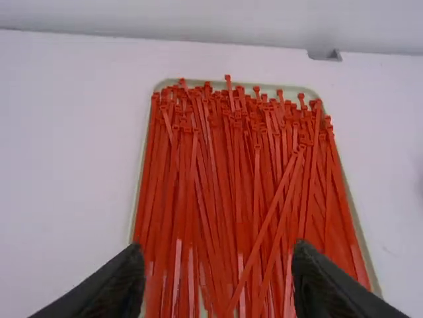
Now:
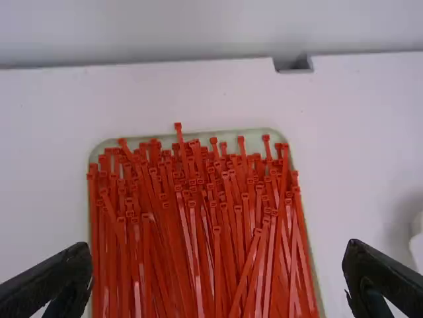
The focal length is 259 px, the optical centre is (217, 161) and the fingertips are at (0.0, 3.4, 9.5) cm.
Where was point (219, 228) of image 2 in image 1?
[259, 146]
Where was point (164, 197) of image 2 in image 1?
[213, 121]
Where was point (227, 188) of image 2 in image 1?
[267, 119]
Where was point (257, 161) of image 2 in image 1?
[293, 108]
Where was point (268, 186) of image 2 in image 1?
[304, 124]
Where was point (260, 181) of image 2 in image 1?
[296, 121]
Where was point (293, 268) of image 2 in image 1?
[328, 190]
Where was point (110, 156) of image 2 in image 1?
[170, 91]
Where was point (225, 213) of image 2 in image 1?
[265, 137]
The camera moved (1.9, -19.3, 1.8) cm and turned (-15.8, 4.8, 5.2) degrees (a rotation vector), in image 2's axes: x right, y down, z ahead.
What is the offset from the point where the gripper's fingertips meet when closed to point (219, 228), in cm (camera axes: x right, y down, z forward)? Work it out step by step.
In image 1: (259, 146)
Lens distortion: small
With the camera's turn undone = (259, 146) rotated by (15.8, -4.8, -5.2) degrees = (234, 69)
Disparity in y = 69 - 228 = -159 px
Pixels from centre = 69 - 161 = -92 px
Depth = (focal length × move down - pixels from centre × move ahead) / disparity = (259 × (-19.3) - (-92) × 1.8) / (-159) = (-4998.7 - (-165.6)) / (-159) = -4833.1 / (-159) = 30.4 cm
Right of the camera = (x - centre x) × depth / focal length = (219 - 217) × 30.4 / 259 = 0.2 cm
Down from the camera = (y - centre y) × depth / focal length = (228 - 161) × 30.4 / 259 = 7.9 cm
From the fingertips = (right, down, depth) - fingertips = (0.2, 7.9, 30.4) - (0.0, 3.4, 9.5) = (0.2, 4.5, 20.9) cm
Between the fingers? no
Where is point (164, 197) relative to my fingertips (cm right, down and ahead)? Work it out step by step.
In image 1: (213, 121)
Lens distortion: small
With the camera's turn undone = (213, 121) rotated by (15.8, -4.8, -5.2) degrees = (182, 44)
Disparity in y = 44 - 197 = -153 px
Pixels from centre = 44 - 161 = -117 px
Depth = (focal length × move down - pixels from centre × move ahead) / disparity = (259 × (-19.3) - (-117) × 1.8) / (-153) = (-4998.7 - (-210.6)) / (-153) = -4788.1 / (-153) = 31.3 cm
Right of the camera = (x - centre x) × depth / focal length = (164 - 217) × 31.3 / 259 = -6.4 cm
Down from the camera = (y - centre y) × depth / focal length = (197 - 161) × 31.3 / 259 = 4.4 cm
From the fingertips = (right, down, depth) - fingertips = (-6.4, 4.4, 31.3) - (0.0, 3.4, 9.5) = (-6.4, 1.0, 21.8) cm
Between the fingers? no
